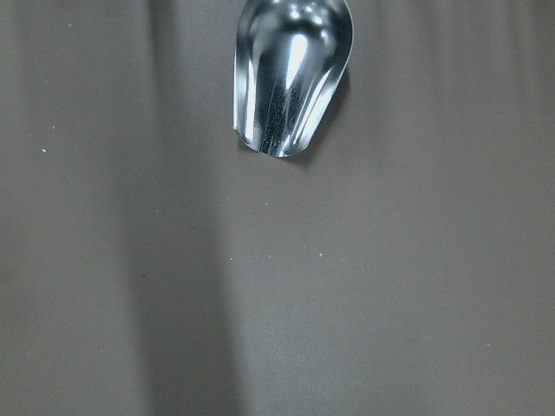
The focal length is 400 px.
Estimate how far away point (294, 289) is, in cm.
37.3
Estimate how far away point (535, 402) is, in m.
0.374
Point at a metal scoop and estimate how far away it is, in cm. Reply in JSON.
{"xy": [293, 42], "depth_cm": 34.3}
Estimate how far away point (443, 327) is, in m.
0.373
